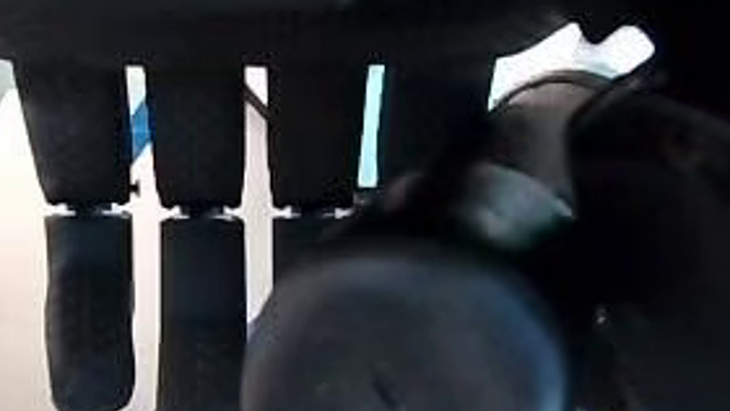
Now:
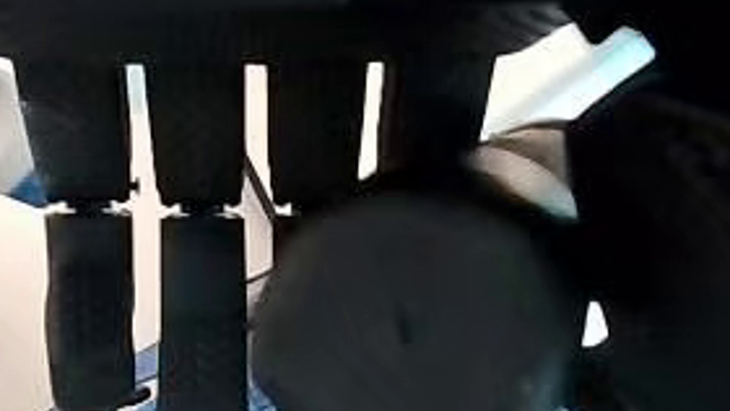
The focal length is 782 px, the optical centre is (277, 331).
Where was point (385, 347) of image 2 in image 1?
moved
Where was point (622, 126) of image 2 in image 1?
on the gripper
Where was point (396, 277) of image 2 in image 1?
moved
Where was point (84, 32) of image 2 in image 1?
on the gripper
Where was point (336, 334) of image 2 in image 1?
moved
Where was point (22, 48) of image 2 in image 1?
on the gripper
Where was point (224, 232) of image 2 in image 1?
on the gripper
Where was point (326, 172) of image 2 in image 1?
on the gripper
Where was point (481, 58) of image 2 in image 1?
on the gripper
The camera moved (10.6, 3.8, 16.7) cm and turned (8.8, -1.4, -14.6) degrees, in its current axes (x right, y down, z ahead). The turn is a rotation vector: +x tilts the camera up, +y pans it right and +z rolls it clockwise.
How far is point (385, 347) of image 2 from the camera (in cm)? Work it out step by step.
Match in image 1: it moved, so can't triangulate
Depth: about 7.8 cm
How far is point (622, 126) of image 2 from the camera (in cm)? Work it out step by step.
Match in image 1: it moves with the camera, so can't triangulate
Depth: about 6.4 cm
